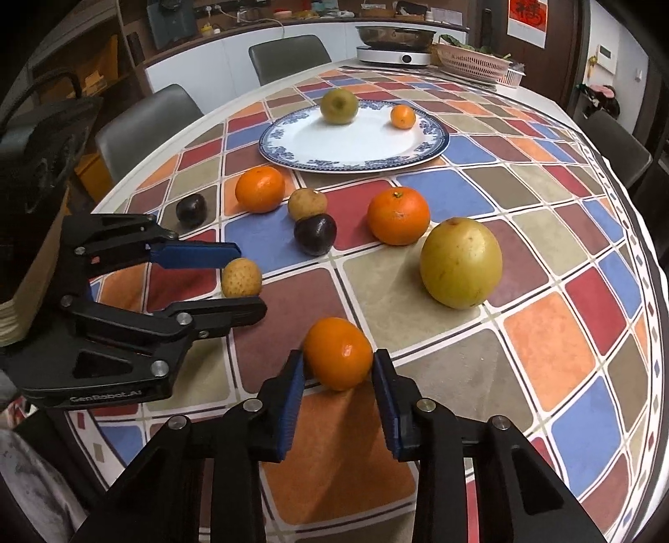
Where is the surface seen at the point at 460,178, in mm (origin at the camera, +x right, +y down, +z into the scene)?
(116, -104, 210)

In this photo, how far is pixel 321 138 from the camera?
26.1 centimetres

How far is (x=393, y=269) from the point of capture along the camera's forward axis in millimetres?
160

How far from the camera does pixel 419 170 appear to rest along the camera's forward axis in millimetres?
218

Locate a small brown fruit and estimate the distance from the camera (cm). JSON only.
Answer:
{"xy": [241, 277], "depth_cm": 14.0}

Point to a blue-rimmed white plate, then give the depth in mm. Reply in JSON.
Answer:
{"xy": [335, 155], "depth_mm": 235}

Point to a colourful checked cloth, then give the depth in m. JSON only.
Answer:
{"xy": [544, 234], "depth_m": 0.169}

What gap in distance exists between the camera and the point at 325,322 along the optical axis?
0.119m

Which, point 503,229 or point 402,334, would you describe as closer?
point 402,334

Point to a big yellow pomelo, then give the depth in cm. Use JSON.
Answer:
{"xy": [461, 263], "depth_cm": 11.3}

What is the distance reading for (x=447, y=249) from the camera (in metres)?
0.116

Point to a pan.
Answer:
(395, 46)

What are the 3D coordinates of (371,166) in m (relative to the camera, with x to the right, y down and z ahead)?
(0.029, -0.103, 0.202)

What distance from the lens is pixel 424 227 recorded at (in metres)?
0.152

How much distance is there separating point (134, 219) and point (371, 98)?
0.406 metres

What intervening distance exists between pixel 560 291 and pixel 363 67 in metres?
0.802

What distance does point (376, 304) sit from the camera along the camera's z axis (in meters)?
0.148

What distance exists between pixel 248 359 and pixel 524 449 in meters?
0.136

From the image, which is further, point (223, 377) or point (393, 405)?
point (223, 377)

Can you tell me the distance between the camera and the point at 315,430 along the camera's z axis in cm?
11.3

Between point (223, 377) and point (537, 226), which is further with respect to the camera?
point (537, 226)

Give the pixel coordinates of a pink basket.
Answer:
(477,63)
